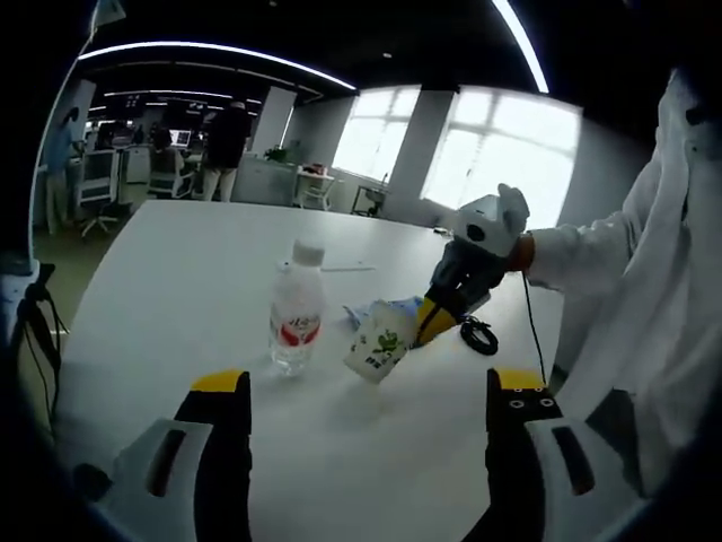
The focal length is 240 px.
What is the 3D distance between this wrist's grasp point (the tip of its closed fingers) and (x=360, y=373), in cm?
13.3

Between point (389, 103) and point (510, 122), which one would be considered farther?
point (389, 103)

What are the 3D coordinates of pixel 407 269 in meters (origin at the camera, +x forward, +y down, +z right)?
(0.788, 0.000, 0.130)

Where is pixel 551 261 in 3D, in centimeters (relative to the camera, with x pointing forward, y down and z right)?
(26.4, -1.1, 25.8)

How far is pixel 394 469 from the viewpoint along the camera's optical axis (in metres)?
0.192

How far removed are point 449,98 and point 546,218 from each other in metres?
2.066

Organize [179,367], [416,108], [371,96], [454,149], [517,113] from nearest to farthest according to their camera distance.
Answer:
1. [179,367]
2. [517,113]
3. [454,149]
4. [416,108]
5. [371,96]

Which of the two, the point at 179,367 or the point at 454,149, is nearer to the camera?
the point at 179,367

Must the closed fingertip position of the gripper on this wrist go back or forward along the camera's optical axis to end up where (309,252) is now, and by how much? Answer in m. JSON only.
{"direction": "forward", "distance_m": 0.097}

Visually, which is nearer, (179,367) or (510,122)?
(179,367)

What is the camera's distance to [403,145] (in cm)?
318.5

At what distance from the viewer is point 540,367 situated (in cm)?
45.3

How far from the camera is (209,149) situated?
1.902 m

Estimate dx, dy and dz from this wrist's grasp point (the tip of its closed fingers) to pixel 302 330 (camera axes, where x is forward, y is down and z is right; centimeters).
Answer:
(12.0, 1.5, -6.9)

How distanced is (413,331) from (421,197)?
3.033 metres

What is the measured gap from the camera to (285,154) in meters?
3.256

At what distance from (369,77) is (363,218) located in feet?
13.488

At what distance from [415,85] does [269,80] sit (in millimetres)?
3544

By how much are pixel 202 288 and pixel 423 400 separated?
0.419 m

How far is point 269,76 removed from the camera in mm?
3580

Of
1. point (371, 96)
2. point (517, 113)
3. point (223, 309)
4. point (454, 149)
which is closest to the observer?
point (223, 309)

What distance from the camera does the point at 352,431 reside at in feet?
0.752

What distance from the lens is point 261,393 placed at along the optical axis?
23.5 cm

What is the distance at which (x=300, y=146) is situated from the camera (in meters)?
5.553

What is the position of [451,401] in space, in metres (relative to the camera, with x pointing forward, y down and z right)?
(0.311, 0.205, 0.129)

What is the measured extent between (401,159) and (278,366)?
11.468 feet

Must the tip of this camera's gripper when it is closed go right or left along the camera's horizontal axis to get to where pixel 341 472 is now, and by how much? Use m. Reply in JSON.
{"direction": "left", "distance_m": 0.026}
